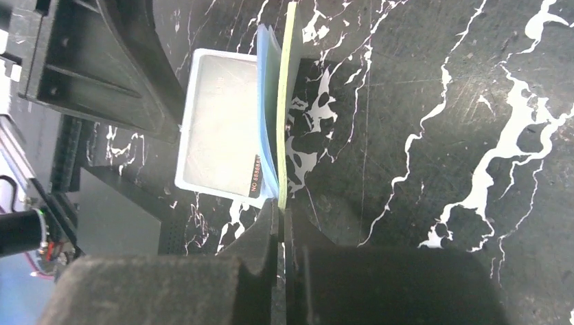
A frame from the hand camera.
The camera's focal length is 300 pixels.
The z-distance from the camera to the surface at 501,227 is 139mm.
Out of the surface at 77,13 and the surface at 558,279, closest to the camera is the surface at 558,279.
The estimated depth of the surface at 464,186 from the camera is 147mm.
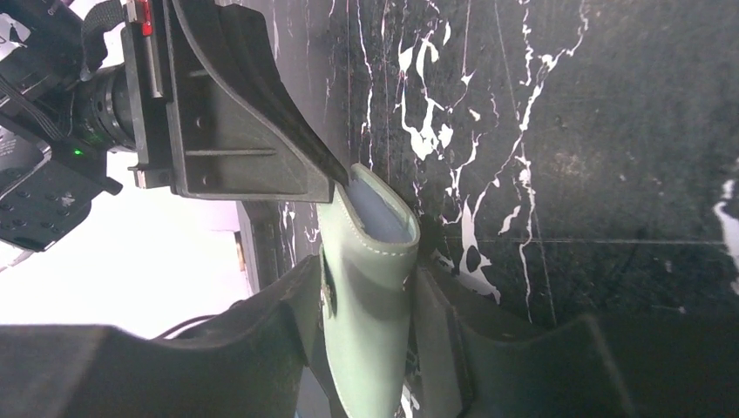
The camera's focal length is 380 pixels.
The z-distance from the camera to the card holder at 369,297 is 147mm.
Out of the surface at 460,152 and the surface at 21,96, closest to the camera is the surface at 460,152.
The estimated depth of the surface at 297,133 from the camera is 179mm.
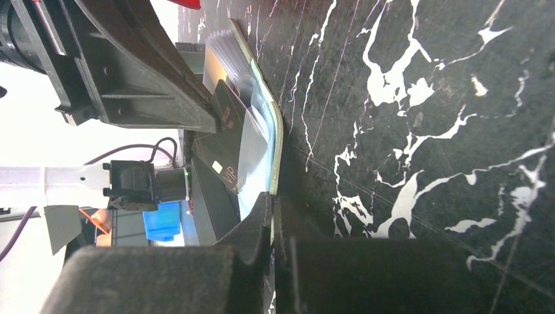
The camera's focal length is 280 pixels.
The z-distance from the camera to the small grey-green folding card holder at 256,148 is 176mm.
Out of the surface at 240,159 and the black marbled table at 425,131, closest to the camera is the black marbled table at 425,131.
The estimated depth of the surface at 345,159 from the camera is 110mm.
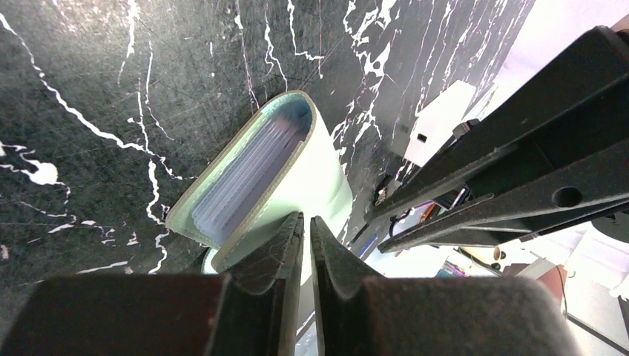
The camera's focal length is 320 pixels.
The z-distance from the camera to the surface at 22,30 is 63mm.
Out of the card holder at 320,179 and the surface at 26,269, closest to the camera is the surface at 26,269.
The estimated depth of the surface at 143,238 from the camera is 118mm.
